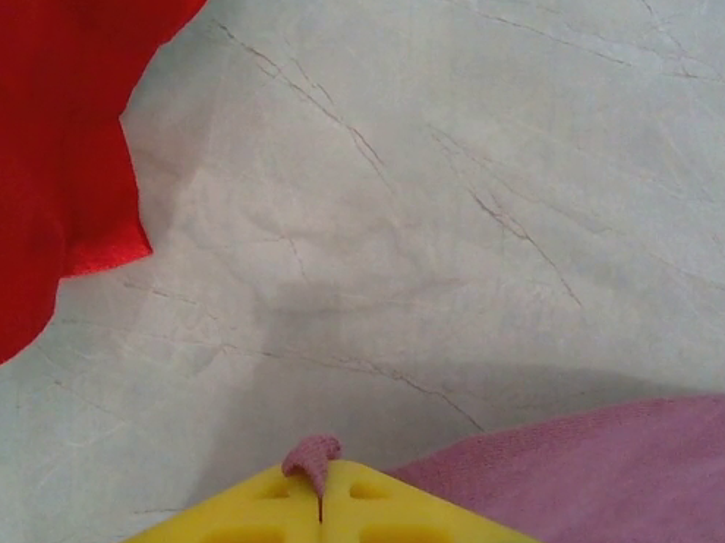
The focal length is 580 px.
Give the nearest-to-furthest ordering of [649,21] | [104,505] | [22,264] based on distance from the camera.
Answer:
1. [22,264]
2. [104,505]
3. [649,21]

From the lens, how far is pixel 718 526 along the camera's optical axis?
0.627ft

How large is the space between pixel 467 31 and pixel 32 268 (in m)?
0.154

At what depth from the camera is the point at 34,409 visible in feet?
0.561

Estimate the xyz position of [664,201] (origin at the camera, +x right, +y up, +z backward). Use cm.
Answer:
(10.0, 2.3, -19.9)

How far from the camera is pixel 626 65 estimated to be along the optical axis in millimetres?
202

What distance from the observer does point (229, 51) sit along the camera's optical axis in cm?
18.6

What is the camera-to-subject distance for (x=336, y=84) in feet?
0.622

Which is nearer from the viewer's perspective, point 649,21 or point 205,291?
point 205,291

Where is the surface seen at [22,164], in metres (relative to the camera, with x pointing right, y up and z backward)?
(-0.077, 0.024, -0.124)

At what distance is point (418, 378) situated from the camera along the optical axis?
0.185 meters

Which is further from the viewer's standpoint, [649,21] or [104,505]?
[649,21]

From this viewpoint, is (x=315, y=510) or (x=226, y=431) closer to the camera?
(x=315, y=510)

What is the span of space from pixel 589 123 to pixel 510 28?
4.2cm

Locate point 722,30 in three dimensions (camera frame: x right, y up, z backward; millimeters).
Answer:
(123, 83, -206)

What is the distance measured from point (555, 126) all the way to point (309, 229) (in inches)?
3.51

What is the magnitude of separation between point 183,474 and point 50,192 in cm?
9.3

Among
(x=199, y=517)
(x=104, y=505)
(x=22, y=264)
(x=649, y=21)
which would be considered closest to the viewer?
(x=199, y=517)

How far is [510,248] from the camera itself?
19.2cm

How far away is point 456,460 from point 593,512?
0.047m

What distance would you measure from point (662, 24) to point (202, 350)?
0.190m

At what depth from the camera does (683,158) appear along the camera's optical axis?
0.201 m

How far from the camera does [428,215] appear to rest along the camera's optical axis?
0.190 m
